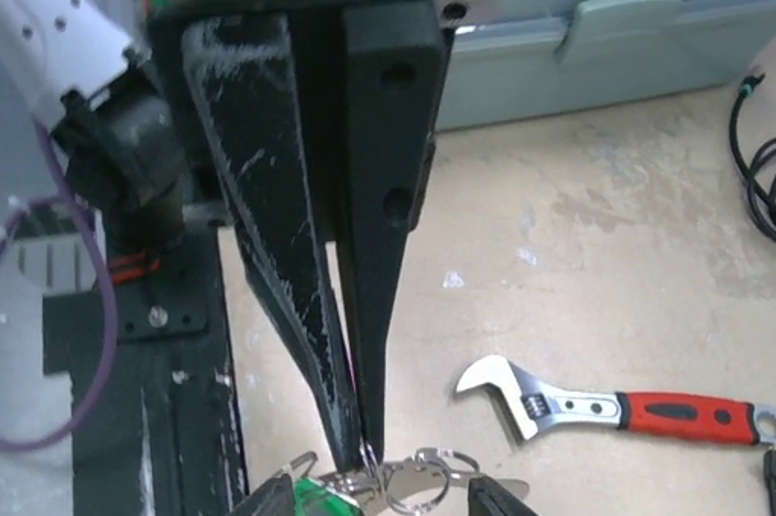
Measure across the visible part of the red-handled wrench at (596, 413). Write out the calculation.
Physical size ≈ 24.2 cm
Edge pixels: (457, 387), (770, 446)
Apparent size = √((770 − 457)² + (446 − 387)²) = 319 px
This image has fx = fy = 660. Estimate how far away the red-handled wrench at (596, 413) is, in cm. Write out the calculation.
Distance = focal length × physical size / apparent size = 660 × 24.2 / 319 = 50.1 cm
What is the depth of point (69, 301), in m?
0.486
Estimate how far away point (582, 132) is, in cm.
61.8
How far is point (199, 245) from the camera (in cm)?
51.3
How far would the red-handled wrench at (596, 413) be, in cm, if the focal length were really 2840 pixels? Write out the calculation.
Distance = focal length × physical size / apparent size = 2840 × 24.2 / 319 = 215.4 cm
